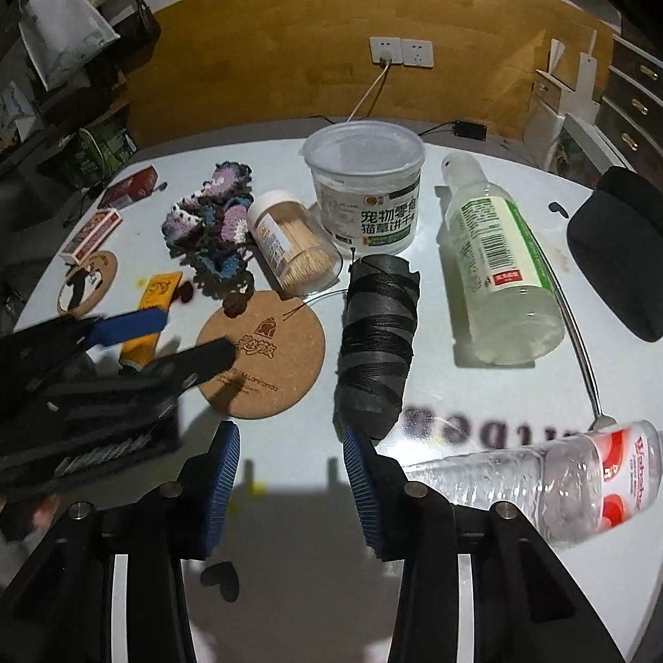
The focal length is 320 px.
Q: Can I get the width of the toothpick jar?
A: About 1.8 inches
Q: How far apart are the white tabletop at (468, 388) and the green label at (499, 271) in real space, point to point?
A: About 3.0 inches
Q: The lidded white tub at (364, 189) to the toothpick jar at (290, 243), how far?
A: About 2.4 inches
